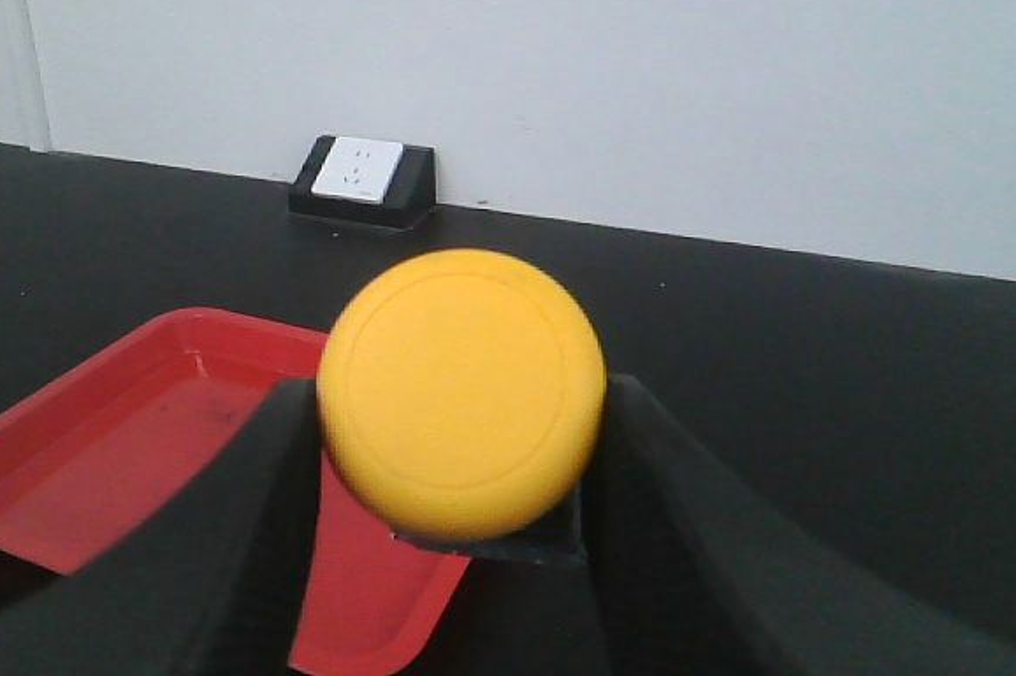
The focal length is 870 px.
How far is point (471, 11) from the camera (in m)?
0.919
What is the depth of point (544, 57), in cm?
91.0
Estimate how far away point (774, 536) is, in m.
0.078
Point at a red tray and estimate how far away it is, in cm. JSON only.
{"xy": [58, 474], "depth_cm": 56.1}
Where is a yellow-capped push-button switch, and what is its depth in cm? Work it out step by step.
Location: (461, 373)
Endpoints: (322, 413), (605, 376)
Size in pixels = √((605 − 322)² + (413 − 376)²) = 285 px
Real size ≈ 3.7 cm
Distance = focal length × real size ÷ size in pixels = 870 × 3.7 ÷ 285 = 11.3 cm
